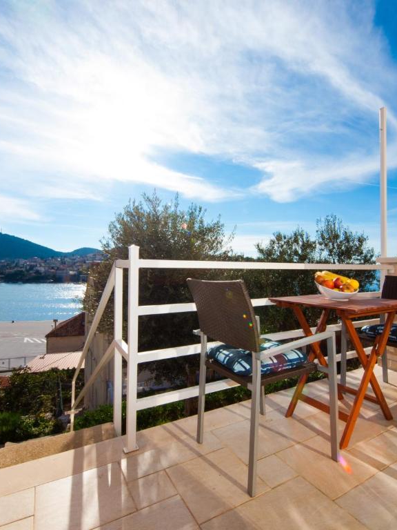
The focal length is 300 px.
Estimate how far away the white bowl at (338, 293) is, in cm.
193.2
